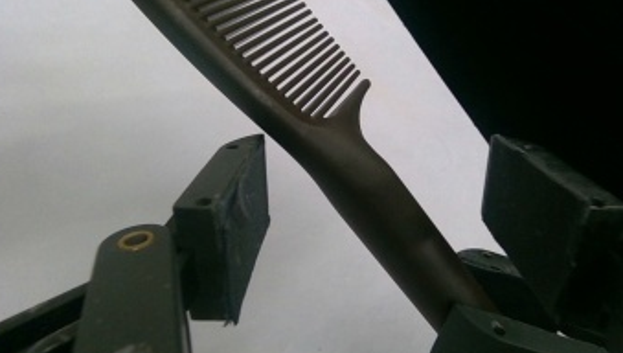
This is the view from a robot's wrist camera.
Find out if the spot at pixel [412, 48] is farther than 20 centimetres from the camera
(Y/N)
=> Y
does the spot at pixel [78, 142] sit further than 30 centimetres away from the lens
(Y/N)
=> N
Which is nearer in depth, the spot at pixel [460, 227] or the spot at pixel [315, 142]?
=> spot at pixel [315, 142]
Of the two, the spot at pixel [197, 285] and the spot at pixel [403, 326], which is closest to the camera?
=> spot at pixel [197, 285]
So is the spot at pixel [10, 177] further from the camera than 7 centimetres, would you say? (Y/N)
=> Y
